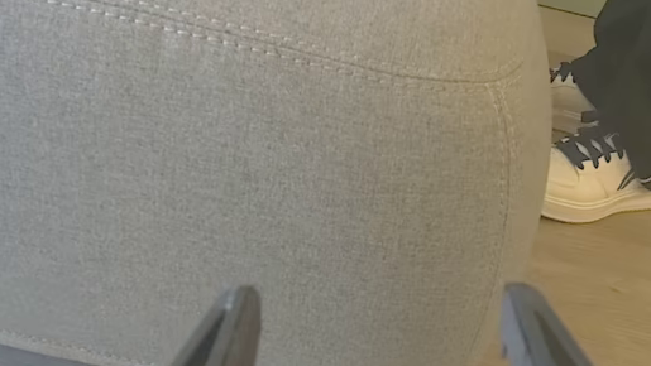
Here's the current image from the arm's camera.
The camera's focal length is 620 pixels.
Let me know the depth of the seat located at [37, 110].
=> 30.8cm
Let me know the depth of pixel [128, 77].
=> 29.6cm
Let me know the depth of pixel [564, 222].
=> 81.0cm
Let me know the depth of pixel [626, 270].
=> 74.0cm
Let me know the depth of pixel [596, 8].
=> 151.3cm
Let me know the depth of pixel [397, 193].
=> 29.8cm
